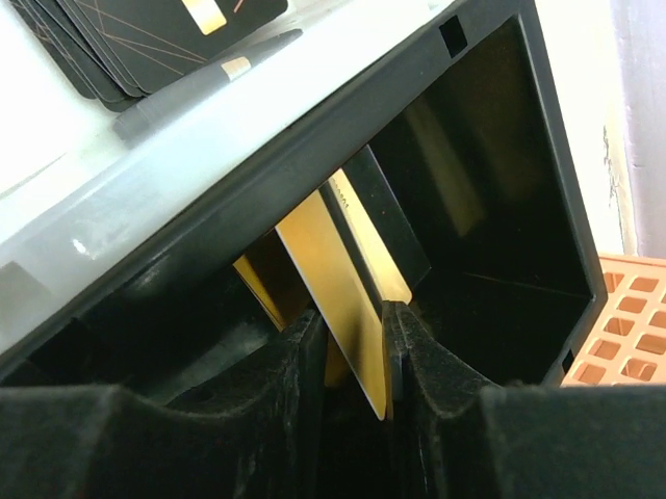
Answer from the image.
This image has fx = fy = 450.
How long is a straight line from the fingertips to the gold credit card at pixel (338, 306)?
1.0 cm.
